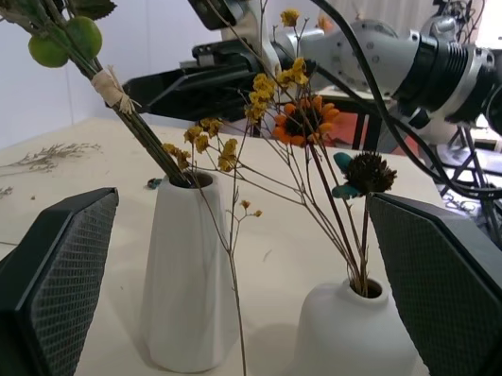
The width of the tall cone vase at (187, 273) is 6.0 centimetres.
